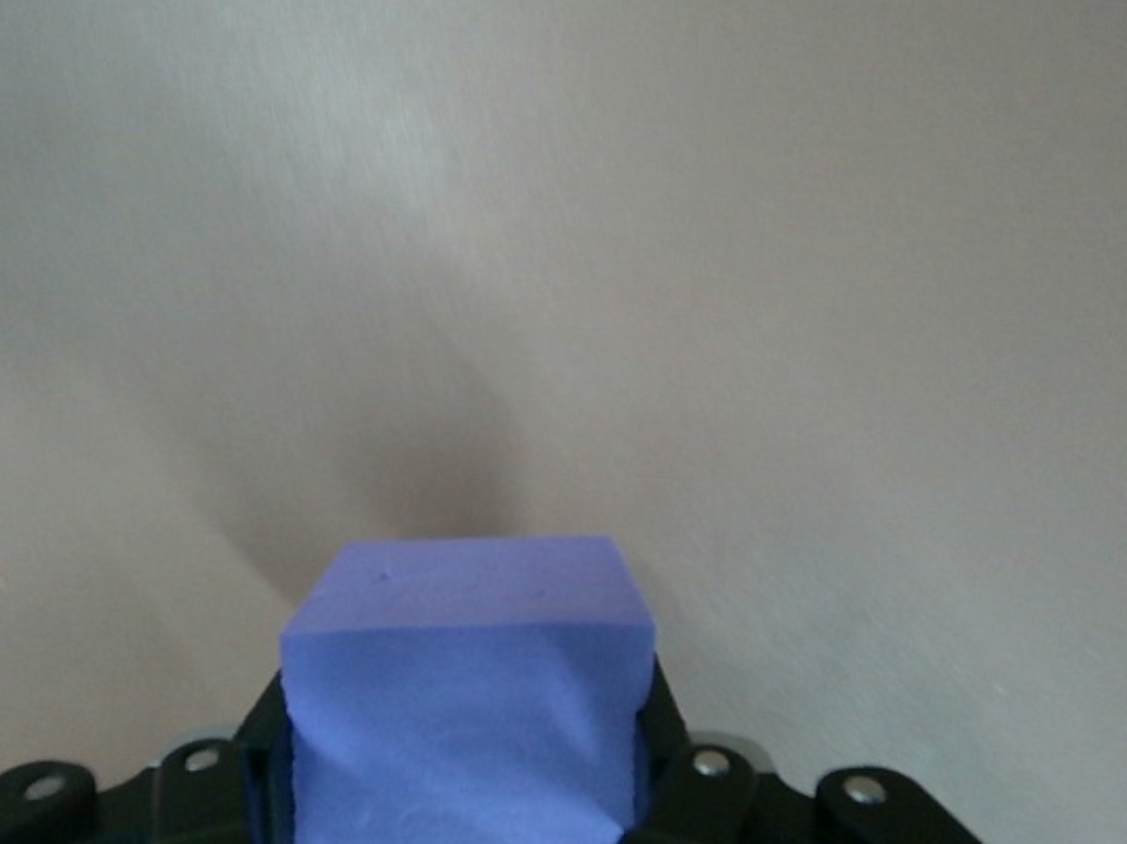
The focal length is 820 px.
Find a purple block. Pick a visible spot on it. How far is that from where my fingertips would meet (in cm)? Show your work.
Where the fingertips would meet: at (473, 715), depth ≈ 16.4 cm
Purple block: at (468, 676), depth ≈ 13.1 cm
Forward = object depth - fingertip depth = 13.1 - 16.4 = -3.3 cm
Right of the fingertips ≈ 0.1 cm
Down from the fingertips ≈ -1.9 cm
Straight-line distance = √(forward² + right² + down²) = √((-3.3)² + 0.1² + (-1.9)²) = 3.8 cm
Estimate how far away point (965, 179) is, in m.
0.225
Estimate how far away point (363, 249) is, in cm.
22.6
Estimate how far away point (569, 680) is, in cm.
13.2
